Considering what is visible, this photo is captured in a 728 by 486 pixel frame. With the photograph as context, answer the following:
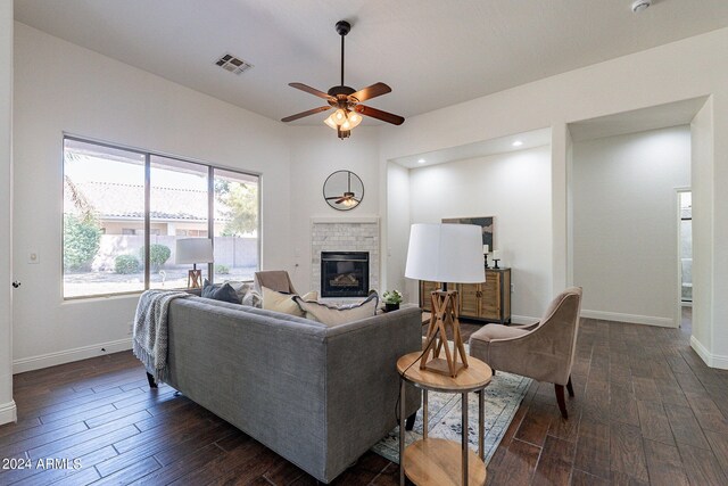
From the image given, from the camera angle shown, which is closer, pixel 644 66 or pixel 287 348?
pixel 287 348

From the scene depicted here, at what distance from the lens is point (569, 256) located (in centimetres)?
415

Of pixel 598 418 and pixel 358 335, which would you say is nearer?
pixel 358 335

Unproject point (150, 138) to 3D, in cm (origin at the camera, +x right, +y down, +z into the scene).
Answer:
(-268, -131, 396)

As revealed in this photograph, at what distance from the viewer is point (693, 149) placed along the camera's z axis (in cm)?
379

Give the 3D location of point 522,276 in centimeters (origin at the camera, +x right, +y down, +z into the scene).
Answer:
(253, 53, 502)

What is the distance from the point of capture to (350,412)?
60.5 inches

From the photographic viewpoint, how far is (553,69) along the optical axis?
3840 mm

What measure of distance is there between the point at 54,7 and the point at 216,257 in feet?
10.2

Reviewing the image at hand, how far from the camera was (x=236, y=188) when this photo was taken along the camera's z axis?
16.6ft

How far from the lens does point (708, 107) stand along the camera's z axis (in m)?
3.28

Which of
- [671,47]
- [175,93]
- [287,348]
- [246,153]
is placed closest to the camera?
[287,348]

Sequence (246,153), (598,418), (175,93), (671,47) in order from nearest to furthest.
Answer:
(598,418), (671,47), (175,93), (246,153)

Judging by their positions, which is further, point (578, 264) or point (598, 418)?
point (578, 264)

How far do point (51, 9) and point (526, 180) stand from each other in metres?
5.93

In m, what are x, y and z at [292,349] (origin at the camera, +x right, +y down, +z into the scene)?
(-0.34, 0.51, 1.52)

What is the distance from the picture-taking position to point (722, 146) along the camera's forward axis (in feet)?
10.3

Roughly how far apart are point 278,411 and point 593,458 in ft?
5.89

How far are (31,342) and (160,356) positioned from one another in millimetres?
1885

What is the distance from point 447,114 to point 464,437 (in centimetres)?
460

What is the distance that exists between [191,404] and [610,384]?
11.4 feet

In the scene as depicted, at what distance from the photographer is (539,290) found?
15.9 feet

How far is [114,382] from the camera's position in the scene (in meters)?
2.80
